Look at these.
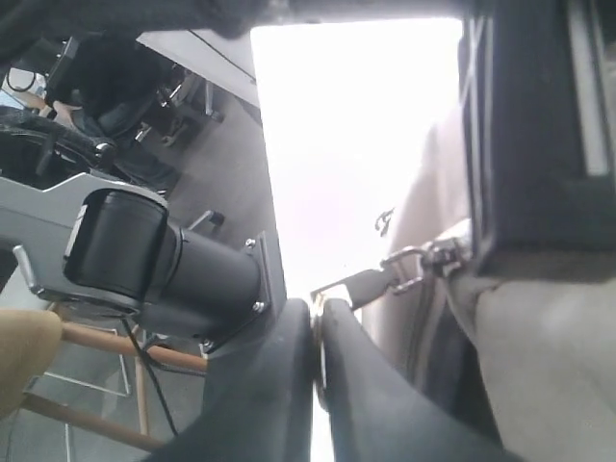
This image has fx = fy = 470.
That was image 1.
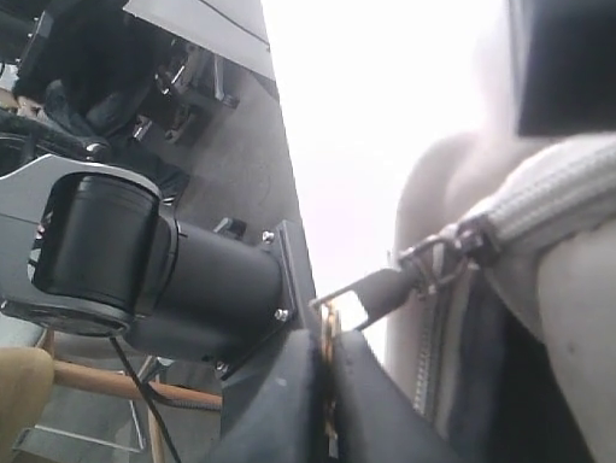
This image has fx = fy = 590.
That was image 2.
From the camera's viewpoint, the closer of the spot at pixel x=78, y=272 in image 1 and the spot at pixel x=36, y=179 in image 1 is the spot at pixel x=78, y=272 in image 1.
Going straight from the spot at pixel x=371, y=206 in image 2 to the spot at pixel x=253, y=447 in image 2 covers 31.3 centimeters.
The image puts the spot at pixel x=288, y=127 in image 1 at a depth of 52.5 centimeters.
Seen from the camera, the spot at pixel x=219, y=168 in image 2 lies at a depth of 246.3 centimeters.
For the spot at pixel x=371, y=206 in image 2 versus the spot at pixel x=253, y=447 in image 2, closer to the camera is the spot at pixel x=253, y=447 in image 2.
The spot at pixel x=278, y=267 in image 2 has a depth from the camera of 42.0 centimeters.
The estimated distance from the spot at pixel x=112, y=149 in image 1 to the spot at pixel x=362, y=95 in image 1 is 212.3 centimeters.
